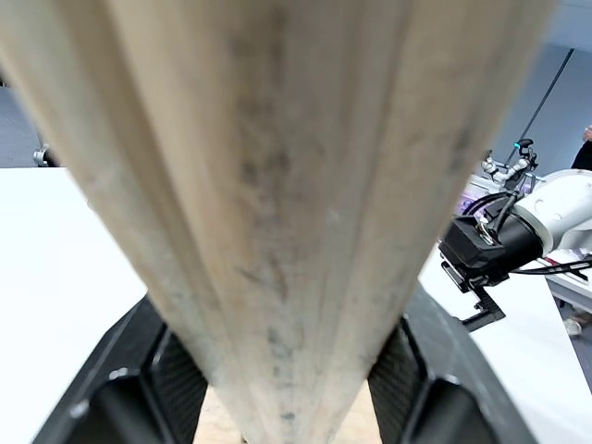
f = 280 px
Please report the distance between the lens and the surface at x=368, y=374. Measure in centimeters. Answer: About 7.1 cm.
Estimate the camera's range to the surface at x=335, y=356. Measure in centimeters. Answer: About 6.0 cm.
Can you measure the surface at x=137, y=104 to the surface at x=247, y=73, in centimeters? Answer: About 1.4 cm.
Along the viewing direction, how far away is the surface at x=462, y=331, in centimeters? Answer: About 6.0 cm.
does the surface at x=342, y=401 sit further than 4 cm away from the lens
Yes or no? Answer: Yes.
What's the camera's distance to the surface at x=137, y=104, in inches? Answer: About 1.3 in.
